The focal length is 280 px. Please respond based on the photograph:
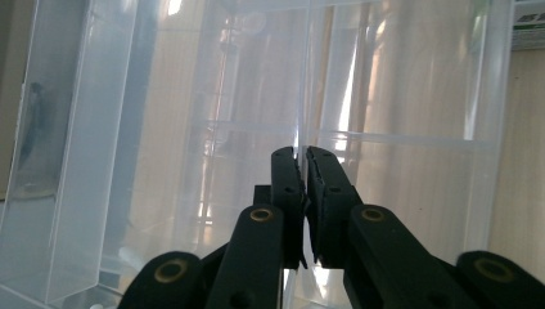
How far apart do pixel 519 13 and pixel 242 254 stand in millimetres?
233

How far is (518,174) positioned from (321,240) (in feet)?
0.773

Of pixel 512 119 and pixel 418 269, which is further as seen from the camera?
pixel 512 119

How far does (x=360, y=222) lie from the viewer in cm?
7.2

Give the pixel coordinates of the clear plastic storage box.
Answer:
[397, 97]

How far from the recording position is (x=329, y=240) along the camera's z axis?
8.4 cm

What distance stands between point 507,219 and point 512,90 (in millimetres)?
107

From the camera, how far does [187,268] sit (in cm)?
5.8

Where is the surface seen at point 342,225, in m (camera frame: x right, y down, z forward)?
(0.021, 0.021, 0.083)

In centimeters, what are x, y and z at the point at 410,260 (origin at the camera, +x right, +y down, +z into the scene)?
(2.9, 2.2, 5.8)

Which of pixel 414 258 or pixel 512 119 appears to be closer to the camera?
pixel 414 258

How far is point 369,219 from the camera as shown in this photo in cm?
7.3

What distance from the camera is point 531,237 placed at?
0.222 m

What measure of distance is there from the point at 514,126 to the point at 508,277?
23.6 centimetres

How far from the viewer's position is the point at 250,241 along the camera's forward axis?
65 mm

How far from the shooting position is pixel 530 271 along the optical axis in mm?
222

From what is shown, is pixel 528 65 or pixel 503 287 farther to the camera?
pixel 528 65

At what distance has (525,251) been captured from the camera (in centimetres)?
22.3
